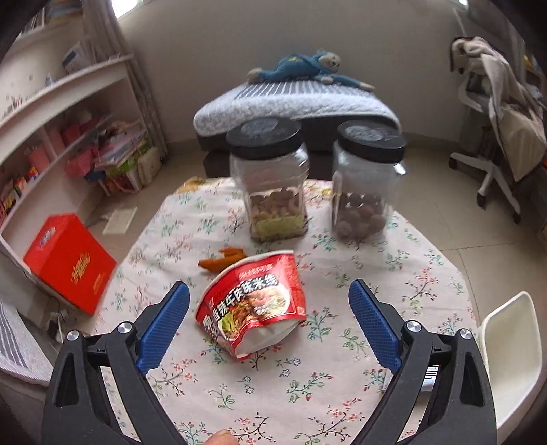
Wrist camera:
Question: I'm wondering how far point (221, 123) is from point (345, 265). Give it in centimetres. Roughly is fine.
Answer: 46 cm

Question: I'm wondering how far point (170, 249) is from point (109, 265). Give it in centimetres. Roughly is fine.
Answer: 54 cm

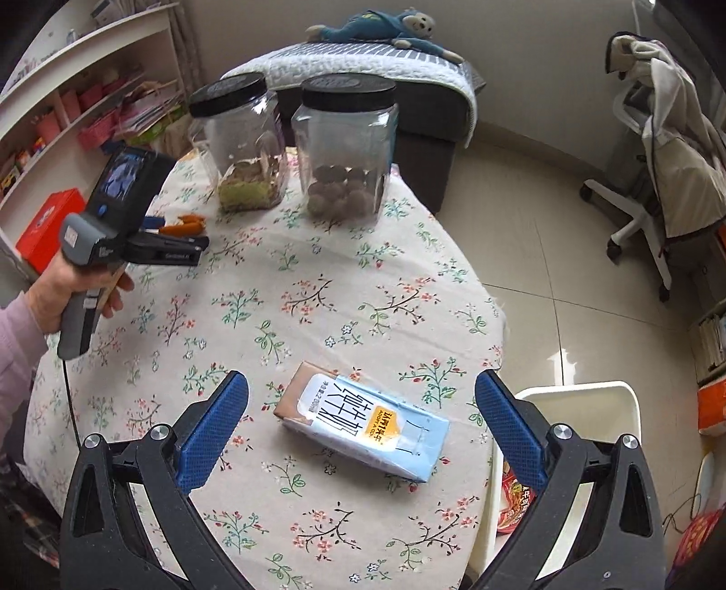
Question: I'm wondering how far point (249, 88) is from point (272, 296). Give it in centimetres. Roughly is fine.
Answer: 21 cm

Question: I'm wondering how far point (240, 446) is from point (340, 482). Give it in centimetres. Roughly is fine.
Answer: 9 cm

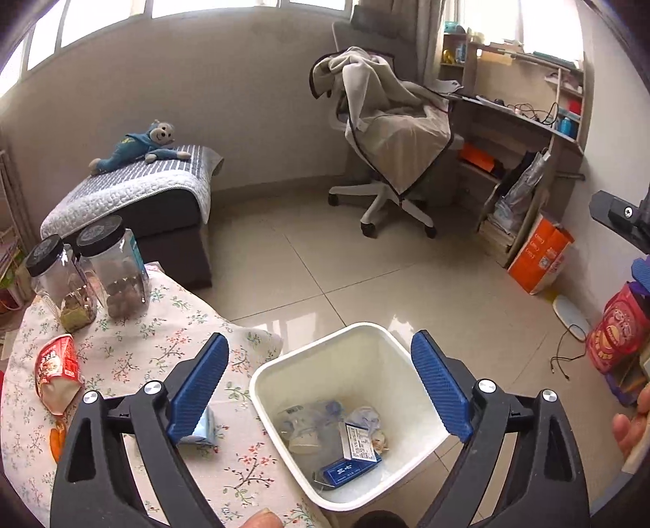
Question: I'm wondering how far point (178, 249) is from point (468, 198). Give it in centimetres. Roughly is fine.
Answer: 163 cm

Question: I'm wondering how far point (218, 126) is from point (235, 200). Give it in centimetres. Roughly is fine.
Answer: 40 cm

